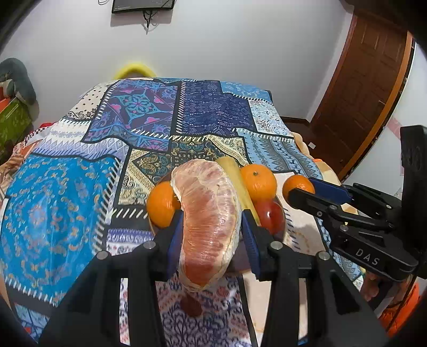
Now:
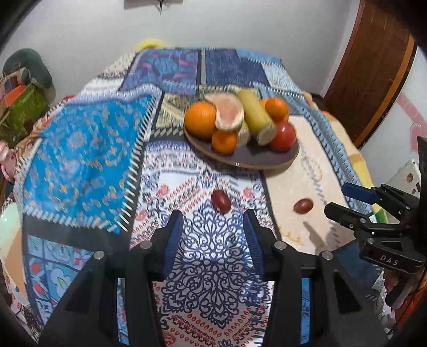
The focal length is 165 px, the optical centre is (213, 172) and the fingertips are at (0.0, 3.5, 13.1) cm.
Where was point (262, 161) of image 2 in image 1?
[238, 260]
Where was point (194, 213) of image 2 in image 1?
[163, 316]
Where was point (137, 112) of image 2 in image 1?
[97, 182]
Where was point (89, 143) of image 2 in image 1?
[49, 223]
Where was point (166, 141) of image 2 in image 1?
[129, 230]
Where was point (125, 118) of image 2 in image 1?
[86, 186]
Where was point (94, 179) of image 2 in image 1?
[60, 267]
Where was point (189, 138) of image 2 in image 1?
[152, 232]
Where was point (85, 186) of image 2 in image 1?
[53, 274]
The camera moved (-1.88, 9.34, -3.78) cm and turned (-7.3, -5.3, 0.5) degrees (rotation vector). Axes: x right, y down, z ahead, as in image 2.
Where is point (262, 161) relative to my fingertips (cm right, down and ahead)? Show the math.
Match in image 1: (238, 260)
Lens distortion: too large to triangulate
Depth ≈ 22.6 cm
Right of the camera ≈ 6.9 cm
Down from the camera ≈ -1.5 cm
Offset = (right, down, depth) - fingertips = (6.9, -1.5, 22.6) - (0.0, 3.5, 13.1) = (6.9, -5.0, 9.5) cm
Is that point where the fingertips would close? no
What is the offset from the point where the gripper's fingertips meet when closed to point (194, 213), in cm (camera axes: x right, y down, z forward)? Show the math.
Match in image 1: (163, 316)
Lens distortion: too large to triangulate
Depth ≈ 18.1 cm
Right of the camera ≈ -2.2 cm
Down from the camera ≈ 4.7 cm
Offset = (right, down, depth) - fingertips = (-2.2, 4.7, 18.1) - (0.0, 3.5, 13.1) = (-2.2, 1.2, 5.0) cm
Is that point where the fingertips would close? no
